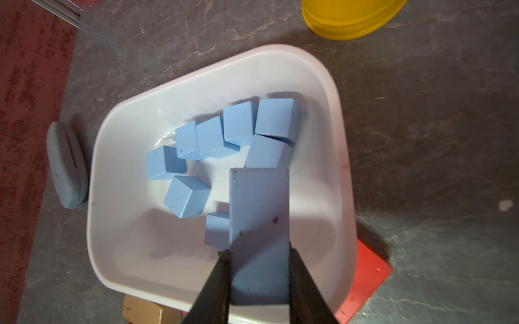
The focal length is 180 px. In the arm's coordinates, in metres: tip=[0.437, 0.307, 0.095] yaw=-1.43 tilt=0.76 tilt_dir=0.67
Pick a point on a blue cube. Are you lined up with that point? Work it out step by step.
Blue cube: at (240, 114)
Where the gripper would land if lowered vertically: (257, 262)
Error right in the picture ≈ -0.035 m
Error up in the picture ≈ 0.099 m
Picture right, in the arm's axes = (cos(yaw), sin(yaw)) = (cos(-1.43), sin(-1.43)) = (0.140, -0.990)
Picture up, in the arm's axes = (-sin(yaw), cos(yaw)) = (0.990, 0.140)
Move = error right × picture right + error up × picture up = -0.035 × (0.140, -0.990) + 0.099 × (0.990, 0.140) = (0.093, 0.049) m
New position = tip + move = (0.437, 0.307) + (0.093, 0.049) = (0.530, 0.356) m
Distance to move = √(0.093² + 0.049²) = 0.105 m
Lined up (within 0.02 m)? 0.105 ≥ 0.02, so no
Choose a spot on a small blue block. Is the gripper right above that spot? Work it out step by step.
Small blue block: at (165, 165)
Where the gripper would land if lowered vertically: (257, 262)
Error right in the picture ≈ -0.128 m
Error up in the picture ≈ 0.060 m
Picture right, in the arm's axes = (cos(yaw), sin(yaw)) = (cos(-1.43), sin(-1.43)) = (0.140, -0.990)
Picture up, in the arm's axes = (-sin(yaw), cos(yaw)) = (0.990, 0.140)
Move = error right × picture right + error up × picture up = -0.128 × (0.140, -0.990) + 0.060 × (0.990, 0.140) = (0.041, 0.135) m
New position = tip + move = (0.437, 0.307) + (0.041, 0.135) = (0.478, 0.442) m
Distance to move = √(0.041² + 0.135²) = 0.141 m
Lined up (within 0.02 m)? 0.141 ≥ 0.02, so no
